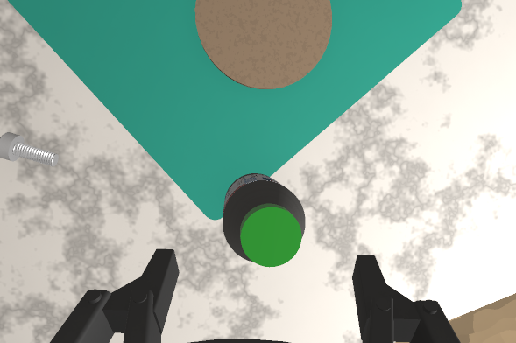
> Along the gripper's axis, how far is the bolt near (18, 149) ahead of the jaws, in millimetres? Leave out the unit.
129
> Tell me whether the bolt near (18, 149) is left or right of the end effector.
left
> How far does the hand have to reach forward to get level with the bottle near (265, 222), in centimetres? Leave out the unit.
4.0
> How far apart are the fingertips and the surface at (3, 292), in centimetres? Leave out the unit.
25.6
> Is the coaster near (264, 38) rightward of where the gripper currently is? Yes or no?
no
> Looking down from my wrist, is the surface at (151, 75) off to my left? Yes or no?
yes
